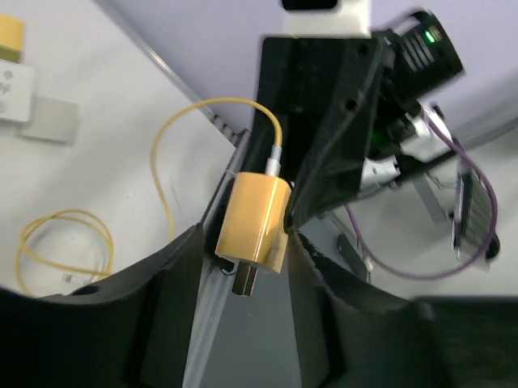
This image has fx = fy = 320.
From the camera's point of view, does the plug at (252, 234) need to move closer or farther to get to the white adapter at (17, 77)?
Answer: Farther.
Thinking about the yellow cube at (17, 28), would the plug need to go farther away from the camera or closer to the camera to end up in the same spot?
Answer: Farther.
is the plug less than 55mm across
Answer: Yes.
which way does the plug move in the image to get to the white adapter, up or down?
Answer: Up.
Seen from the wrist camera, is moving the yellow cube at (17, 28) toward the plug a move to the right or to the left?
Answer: Right.
